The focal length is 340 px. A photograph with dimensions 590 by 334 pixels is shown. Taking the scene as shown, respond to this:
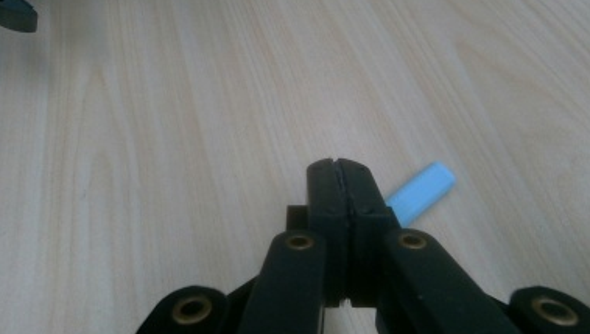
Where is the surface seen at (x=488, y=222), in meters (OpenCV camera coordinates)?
(0.073, 0.021, 0.127)

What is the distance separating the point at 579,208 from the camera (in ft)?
0.42

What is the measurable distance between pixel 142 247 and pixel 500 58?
0.18 metres

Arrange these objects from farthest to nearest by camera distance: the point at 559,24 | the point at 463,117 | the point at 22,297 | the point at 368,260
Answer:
1. the point at 559,24
2. the point at 463,117
3. the point at 22,297
4. the point at 368,260

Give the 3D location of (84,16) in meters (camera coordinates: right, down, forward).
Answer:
(-0.110, -0.079, 0.178)

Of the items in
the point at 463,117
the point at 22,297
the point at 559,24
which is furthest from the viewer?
the point at 559,24

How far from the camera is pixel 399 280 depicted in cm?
6.2

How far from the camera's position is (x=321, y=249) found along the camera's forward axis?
2.70 inches

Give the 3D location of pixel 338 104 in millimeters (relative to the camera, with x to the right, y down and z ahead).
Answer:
(19, -28, 150)

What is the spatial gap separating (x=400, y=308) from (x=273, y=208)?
0.08 meters

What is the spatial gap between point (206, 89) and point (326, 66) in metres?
0.06

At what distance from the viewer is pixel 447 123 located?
0.474 ft

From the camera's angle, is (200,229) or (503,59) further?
(503,59)

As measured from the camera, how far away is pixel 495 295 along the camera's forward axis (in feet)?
0.38

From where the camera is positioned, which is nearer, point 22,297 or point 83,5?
point 22,297

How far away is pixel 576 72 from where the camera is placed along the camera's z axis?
6.06 inches

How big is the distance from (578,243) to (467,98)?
71 millimetres

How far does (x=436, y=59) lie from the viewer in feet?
0.52

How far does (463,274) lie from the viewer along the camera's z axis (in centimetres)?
6.0

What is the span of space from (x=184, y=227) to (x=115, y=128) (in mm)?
57

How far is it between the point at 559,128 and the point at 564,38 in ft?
0.18

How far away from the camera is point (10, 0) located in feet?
0.45

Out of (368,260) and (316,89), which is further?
(316,89)
